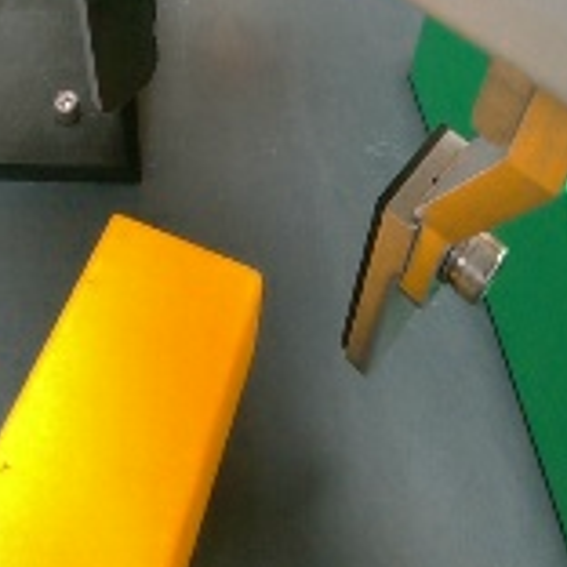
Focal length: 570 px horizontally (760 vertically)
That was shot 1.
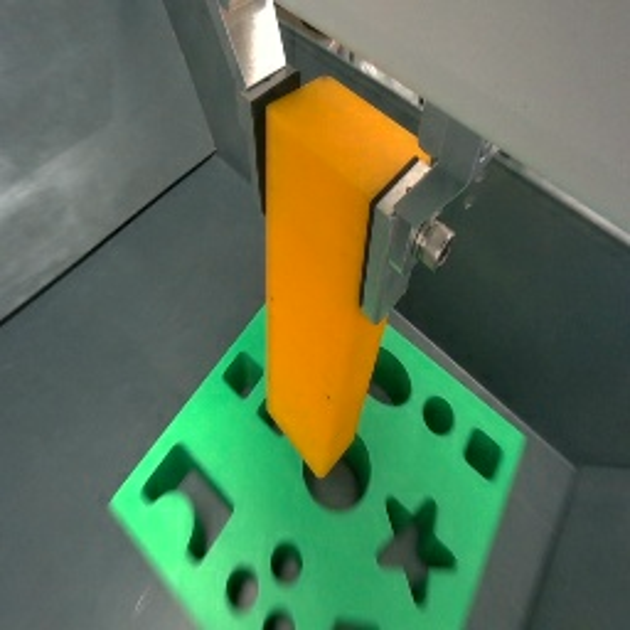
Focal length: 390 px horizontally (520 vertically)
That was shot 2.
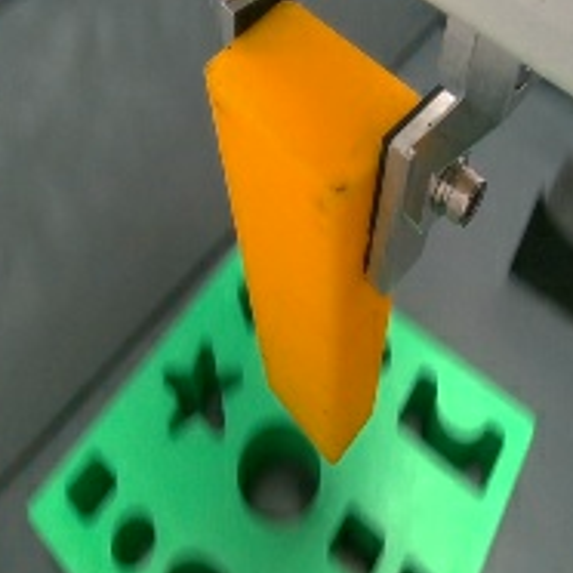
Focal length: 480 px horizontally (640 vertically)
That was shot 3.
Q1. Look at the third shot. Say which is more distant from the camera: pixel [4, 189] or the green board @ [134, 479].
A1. pixel [4, 189]

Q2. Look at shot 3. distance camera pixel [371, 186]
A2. about 0.115 m

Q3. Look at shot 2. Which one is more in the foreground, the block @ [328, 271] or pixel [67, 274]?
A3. the block @ [328, 271]

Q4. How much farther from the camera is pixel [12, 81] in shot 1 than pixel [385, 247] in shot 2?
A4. 0.121 m

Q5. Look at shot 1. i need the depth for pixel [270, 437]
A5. about 0.175 m

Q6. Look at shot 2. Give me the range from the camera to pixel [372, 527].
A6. about 0.275 m

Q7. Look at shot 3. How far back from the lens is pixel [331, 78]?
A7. about 0.123 m

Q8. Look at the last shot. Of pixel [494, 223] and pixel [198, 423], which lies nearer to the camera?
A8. pixel [198, 423]

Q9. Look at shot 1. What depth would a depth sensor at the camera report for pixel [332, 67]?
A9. about 0.275 m

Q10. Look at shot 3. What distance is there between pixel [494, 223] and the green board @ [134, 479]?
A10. about 0.356 m

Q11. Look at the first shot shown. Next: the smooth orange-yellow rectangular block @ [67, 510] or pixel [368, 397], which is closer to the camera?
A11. the smooth orange-yellow rectangular block @ [67, 510]

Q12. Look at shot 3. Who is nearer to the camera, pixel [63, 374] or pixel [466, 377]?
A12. pixel [466, 377]

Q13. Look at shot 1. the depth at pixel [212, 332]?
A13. about 0.152 m

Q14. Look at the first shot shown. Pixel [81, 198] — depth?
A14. about 0.213 m

